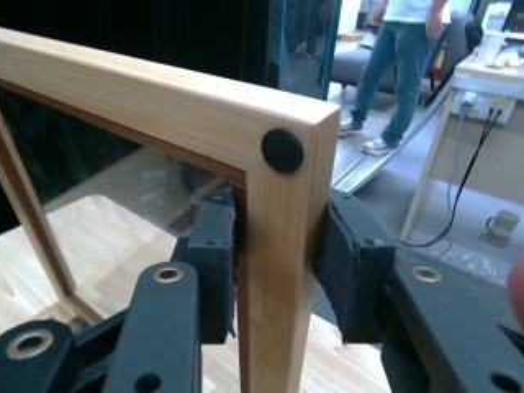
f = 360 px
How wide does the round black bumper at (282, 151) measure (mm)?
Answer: About 10 mm
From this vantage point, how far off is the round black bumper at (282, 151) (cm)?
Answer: About 8 cm
